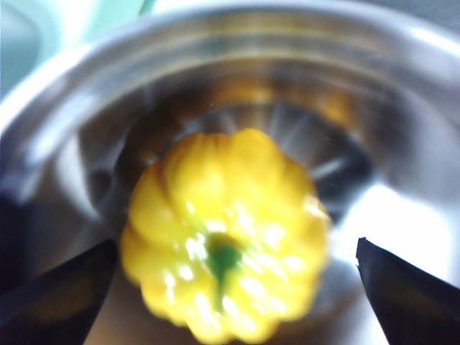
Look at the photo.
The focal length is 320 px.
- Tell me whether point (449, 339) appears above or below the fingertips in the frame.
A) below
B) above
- A) below
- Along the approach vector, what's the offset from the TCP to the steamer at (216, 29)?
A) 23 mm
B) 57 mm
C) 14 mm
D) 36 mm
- B) 57 mm
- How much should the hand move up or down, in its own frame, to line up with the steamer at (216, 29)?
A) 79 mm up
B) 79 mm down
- A) 79 mm up
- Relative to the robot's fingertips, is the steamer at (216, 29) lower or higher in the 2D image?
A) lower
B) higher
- B) higher
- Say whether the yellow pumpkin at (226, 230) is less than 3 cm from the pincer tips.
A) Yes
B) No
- A) Yes
